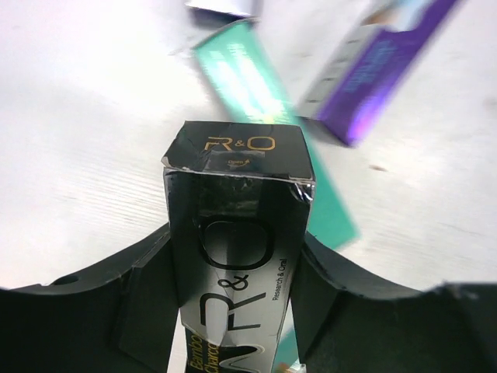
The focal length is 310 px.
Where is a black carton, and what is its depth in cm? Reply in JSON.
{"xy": [238, 179], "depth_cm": 8.5}
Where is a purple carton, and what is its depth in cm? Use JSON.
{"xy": [347, 96], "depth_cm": 22.4}
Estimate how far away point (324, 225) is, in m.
0.24
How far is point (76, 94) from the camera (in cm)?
23.9
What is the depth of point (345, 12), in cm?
25.5
